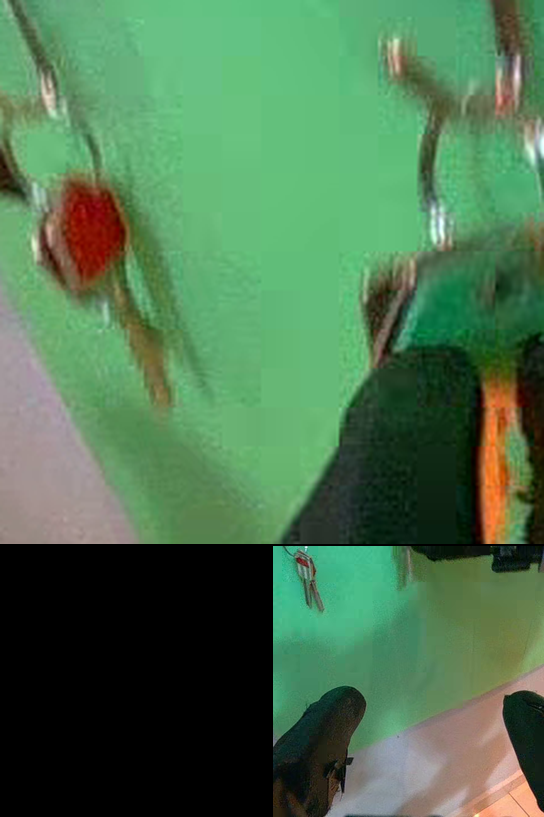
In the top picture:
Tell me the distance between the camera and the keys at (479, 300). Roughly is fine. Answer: 0.11 meters
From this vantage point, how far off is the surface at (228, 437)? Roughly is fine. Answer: 0.20 meters
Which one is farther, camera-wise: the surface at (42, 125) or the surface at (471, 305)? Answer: The surface at (42, 125)
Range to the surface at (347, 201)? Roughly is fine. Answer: 0.12 meters
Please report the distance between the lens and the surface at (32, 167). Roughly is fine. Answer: 0.20 meters
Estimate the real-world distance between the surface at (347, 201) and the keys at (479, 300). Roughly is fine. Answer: 0.02 meters
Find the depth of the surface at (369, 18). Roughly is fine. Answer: 0.10 meters
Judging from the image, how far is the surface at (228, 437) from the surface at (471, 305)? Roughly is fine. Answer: 0.10 meters
